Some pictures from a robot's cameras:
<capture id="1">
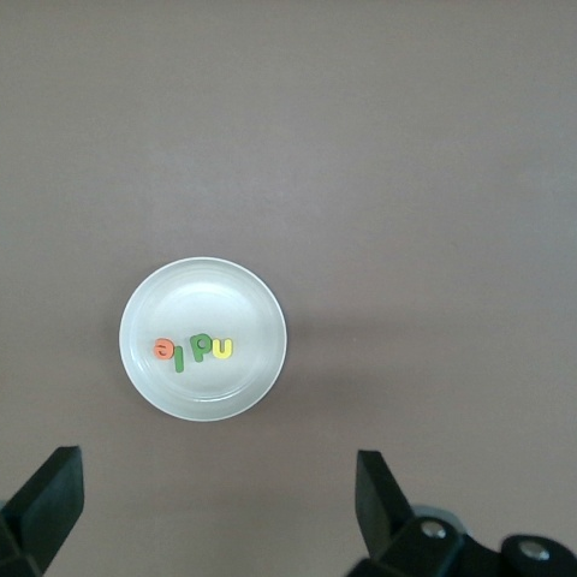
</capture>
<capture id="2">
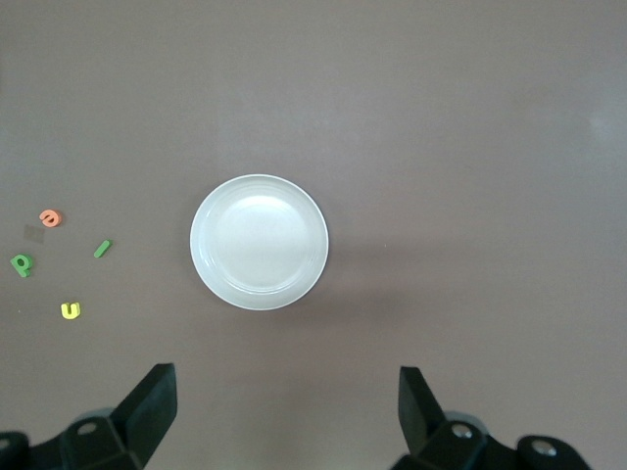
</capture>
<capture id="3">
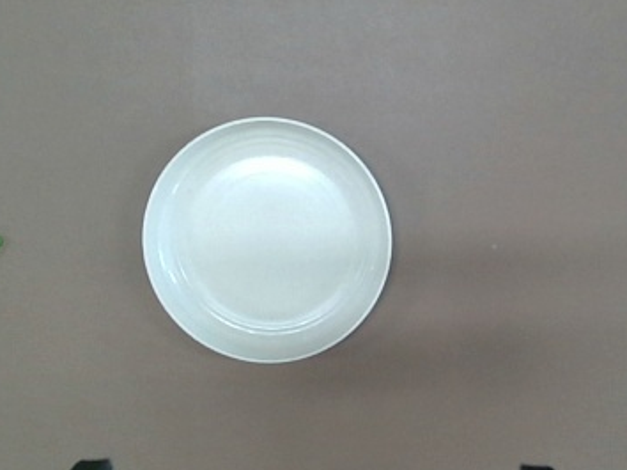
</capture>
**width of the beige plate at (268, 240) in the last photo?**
About 0.200m.

